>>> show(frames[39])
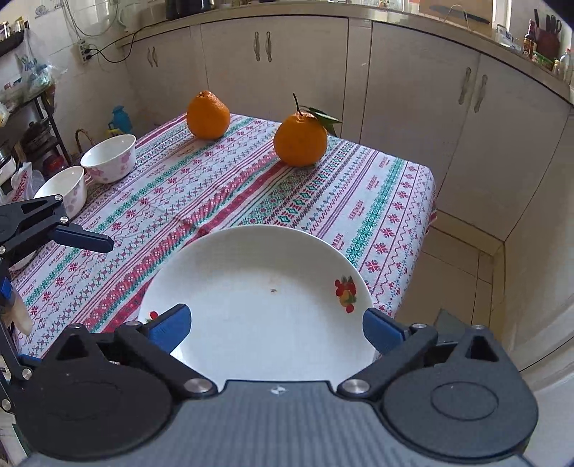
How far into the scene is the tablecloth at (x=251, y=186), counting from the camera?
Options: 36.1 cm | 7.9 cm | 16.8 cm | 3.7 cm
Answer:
36.1 cm
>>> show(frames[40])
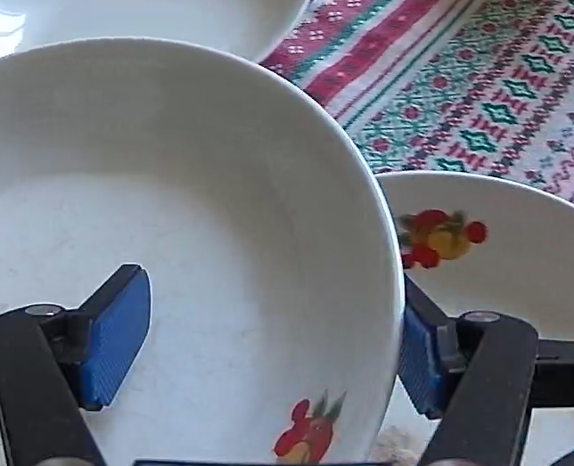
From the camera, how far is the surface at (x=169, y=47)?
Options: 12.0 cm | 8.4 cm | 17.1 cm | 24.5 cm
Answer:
17.1 cm
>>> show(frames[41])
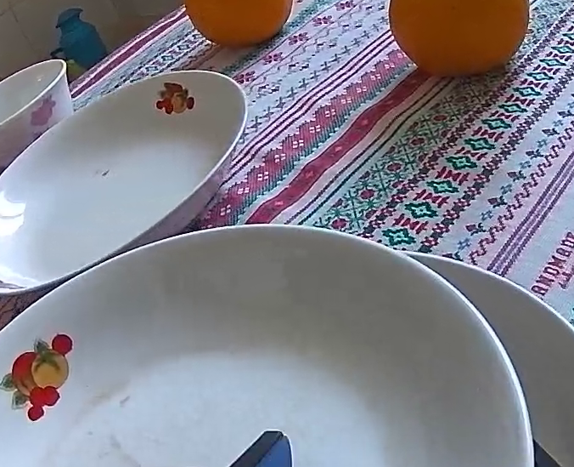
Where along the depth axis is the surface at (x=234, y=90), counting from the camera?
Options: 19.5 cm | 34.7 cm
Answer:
34.7 cm
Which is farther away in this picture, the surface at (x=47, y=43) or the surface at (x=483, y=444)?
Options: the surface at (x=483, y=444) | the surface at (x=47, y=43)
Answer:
the surface at (x=47, y=43)
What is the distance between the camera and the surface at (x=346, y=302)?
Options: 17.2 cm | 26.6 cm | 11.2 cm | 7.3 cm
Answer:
17.2 cm
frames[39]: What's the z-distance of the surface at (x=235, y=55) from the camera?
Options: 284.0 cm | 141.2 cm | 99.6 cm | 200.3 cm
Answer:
99.6 cm
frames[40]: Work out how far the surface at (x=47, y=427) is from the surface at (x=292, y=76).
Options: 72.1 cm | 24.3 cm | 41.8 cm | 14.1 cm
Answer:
24.3 cm
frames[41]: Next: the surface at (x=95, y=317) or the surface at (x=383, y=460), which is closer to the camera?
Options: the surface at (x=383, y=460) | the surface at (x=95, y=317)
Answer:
the surface at (x=383, y=460)
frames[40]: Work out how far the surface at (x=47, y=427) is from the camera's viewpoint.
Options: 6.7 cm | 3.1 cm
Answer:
6.7 cm
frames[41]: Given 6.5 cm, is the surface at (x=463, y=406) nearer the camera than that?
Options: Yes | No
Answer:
No
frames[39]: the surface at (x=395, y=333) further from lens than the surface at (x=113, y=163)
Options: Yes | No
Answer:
No
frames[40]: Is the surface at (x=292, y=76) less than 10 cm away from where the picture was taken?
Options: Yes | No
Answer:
No
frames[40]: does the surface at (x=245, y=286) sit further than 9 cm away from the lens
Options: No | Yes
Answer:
Yes
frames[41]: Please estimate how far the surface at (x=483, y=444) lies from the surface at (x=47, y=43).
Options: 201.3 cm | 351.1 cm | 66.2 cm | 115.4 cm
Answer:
201.3 cm
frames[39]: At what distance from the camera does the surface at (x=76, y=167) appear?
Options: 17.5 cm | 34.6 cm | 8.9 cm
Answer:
34.6 cm
